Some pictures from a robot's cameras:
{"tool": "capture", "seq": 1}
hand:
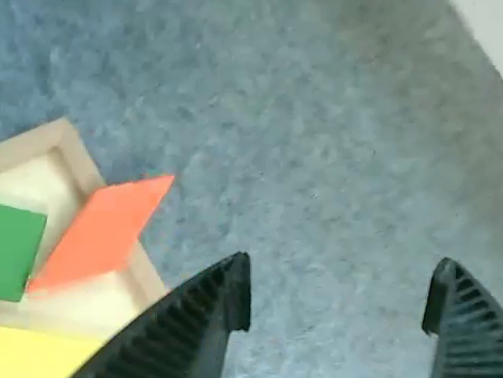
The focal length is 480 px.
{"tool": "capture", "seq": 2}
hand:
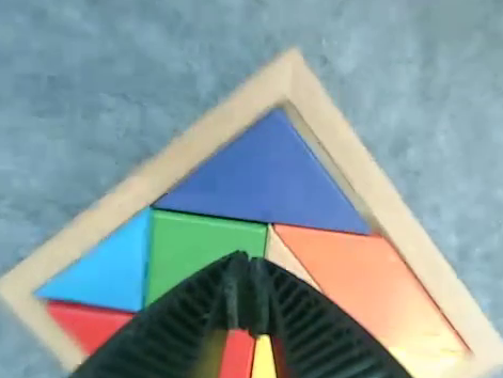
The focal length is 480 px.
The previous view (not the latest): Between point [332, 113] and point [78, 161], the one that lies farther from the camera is point [332, 113].
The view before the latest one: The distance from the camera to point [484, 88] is 34 cm.
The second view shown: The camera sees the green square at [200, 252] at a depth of 15 cm.
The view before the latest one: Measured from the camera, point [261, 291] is 25 cm away.
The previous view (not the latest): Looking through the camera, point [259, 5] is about 27 cm away.
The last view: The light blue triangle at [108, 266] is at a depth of 16 cm.
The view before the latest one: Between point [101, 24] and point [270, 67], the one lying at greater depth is point [270, 67].
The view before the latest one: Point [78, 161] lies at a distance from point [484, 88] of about 28 cm.
